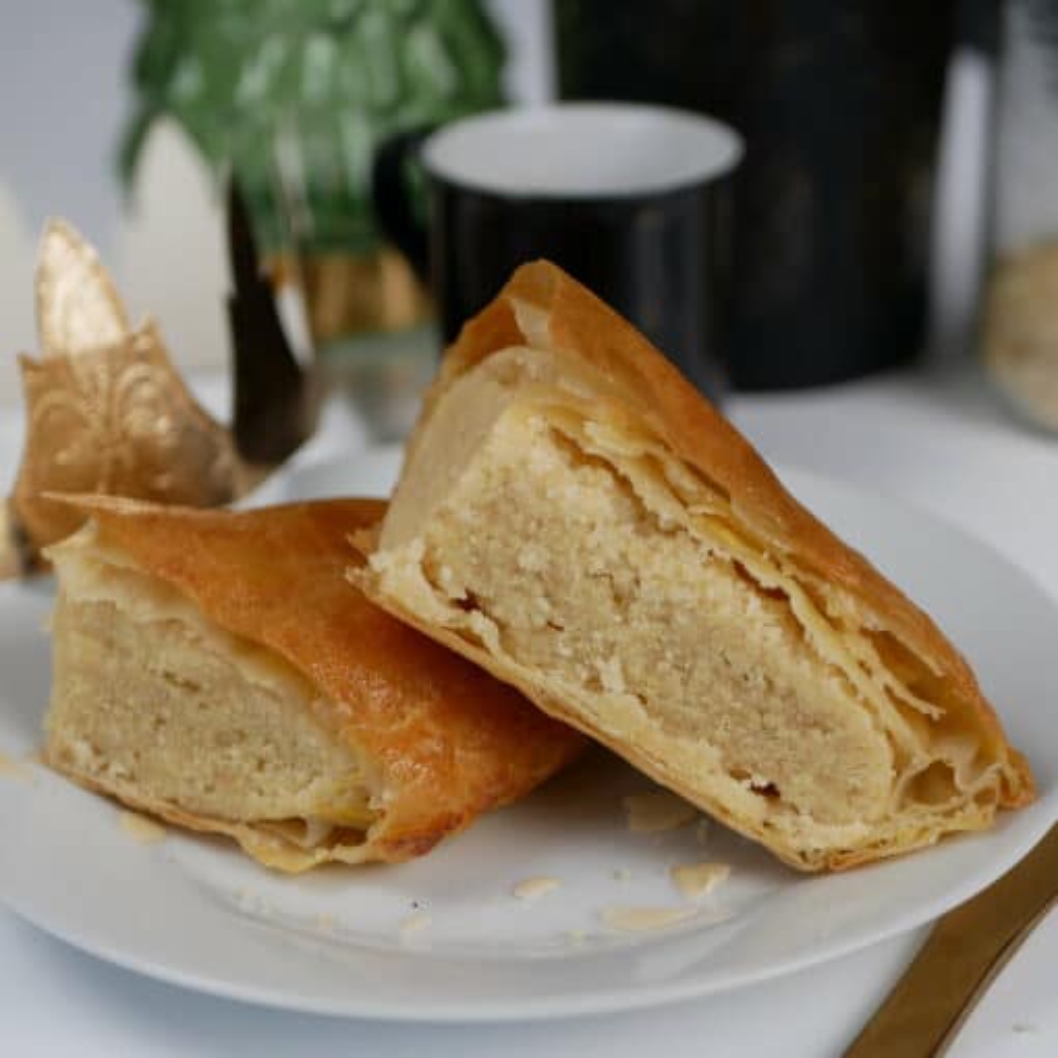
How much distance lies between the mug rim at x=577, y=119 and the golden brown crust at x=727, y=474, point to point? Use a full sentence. The distance separating the mug rim at x=577, y=119 and the golden brown crust at x=727, y=474 is roughly 0.232 m.
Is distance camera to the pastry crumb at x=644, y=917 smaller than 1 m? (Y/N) Y
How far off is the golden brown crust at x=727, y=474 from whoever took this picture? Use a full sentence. The golden brown crust at x=727, y=474 is at a depth of 0.536 m.
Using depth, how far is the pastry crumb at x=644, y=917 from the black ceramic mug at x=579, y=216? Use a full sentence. As the crow flies, the pastry crumb at x=644, y=917 to the black ceramic mug at x=579, y=216 is 0.206 m.
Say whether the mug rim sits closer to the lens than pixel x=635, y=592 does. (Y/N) N
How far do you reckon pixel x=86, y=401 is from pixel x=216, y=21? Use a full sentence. The Euclidean distance from pixel x=86, y=401 to pixel x=216, y=21 measures 0.159 m.
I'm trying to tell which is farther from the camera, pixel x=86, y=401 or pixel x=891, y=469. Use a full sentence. Between pixel x=86, y=401 and pixel x=891, y=469, the greater distance from the camera belongs to pixel x=891, y=469.
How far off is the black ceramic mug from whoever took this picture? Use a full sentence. Measured from the camera, the black ceramic mug is 0.682 m away.
